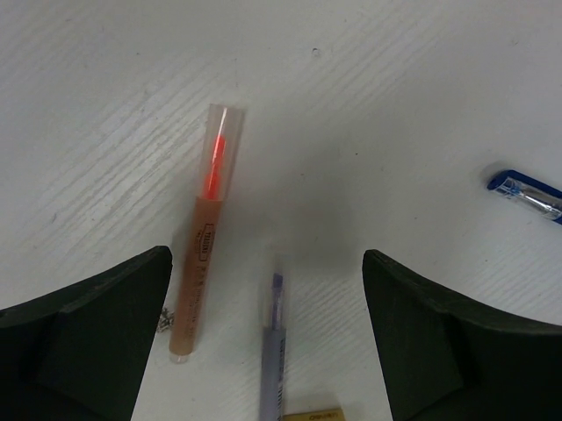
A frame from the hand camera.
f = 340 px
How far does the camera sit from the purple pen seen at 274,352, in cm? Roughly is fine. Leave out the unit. 16
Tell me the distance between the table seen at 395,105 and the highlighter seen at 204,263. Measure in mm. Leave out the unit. 107
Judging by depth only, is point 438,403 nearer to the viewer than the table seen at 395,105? Yes
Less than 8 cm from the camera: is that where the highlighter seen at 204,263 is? No
